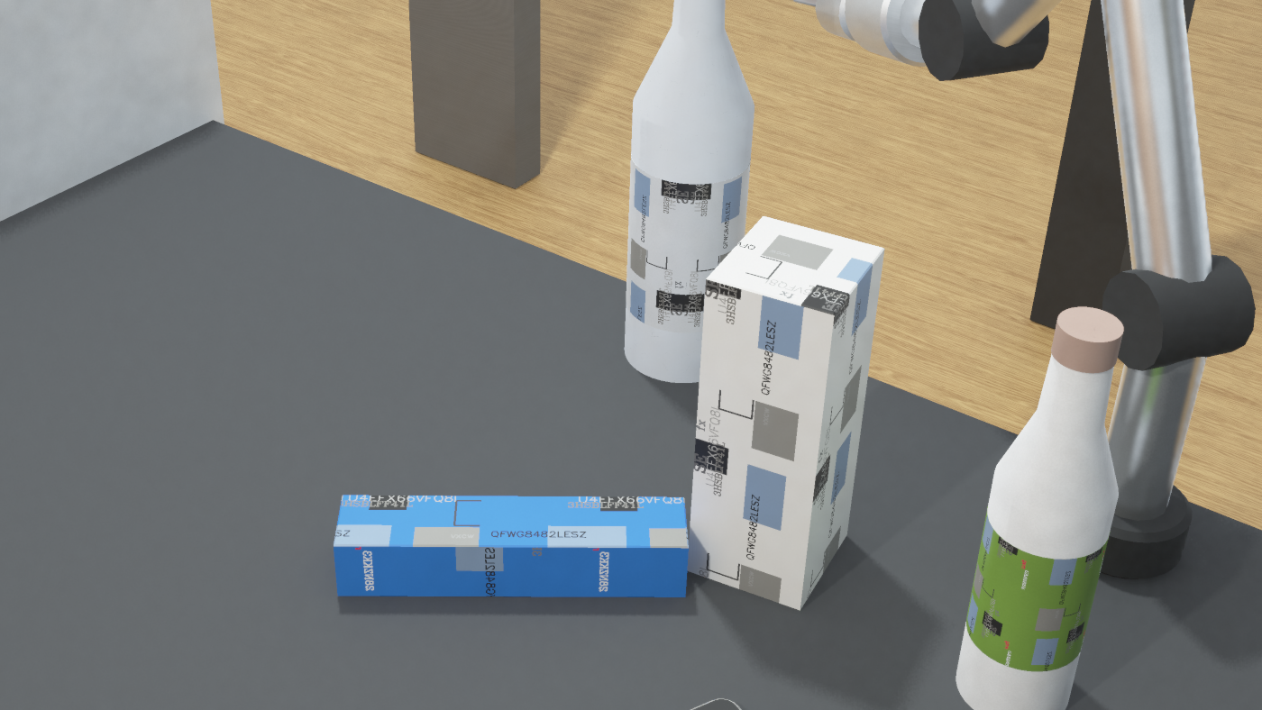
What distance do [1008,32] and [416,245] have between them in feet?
1.58

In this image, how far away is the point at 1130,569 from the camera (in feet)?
3.23

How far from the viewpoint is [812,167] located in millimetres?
2833

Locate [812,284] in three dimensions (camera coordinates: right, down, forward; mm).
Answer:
(92, -36, 873)

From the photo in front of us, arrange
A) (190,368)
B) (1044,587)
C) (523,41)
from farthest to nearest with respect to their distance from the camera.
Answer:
(523,41) → (190,368) → (1044,587)

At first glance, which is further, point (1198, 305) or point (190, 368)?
point (190, 368)

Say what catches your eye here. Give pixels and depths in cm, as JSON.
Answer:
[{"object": "bottle", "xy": [1046, 531], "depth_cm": 82.2}]

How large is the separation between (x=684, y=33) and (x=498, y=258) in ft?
0.98

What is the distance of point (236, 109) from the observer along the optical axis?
115.87 inches

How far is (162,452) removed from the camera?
3.489 ft

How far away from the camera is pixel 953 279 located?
255.0 centimetres

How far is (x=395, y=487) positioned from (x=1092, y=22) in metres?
1.46

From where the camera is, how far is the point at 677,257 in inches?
42.87

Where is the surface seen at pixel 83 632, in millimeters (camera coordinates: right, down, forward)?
(-297, 150, 931)

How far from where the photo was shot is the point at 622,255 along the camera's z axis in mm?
2579

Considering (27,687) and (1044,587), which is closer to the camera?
(1044,587)

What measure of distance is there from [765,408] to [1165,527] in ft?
0.84

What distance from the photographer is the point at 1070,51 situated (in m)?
3.25
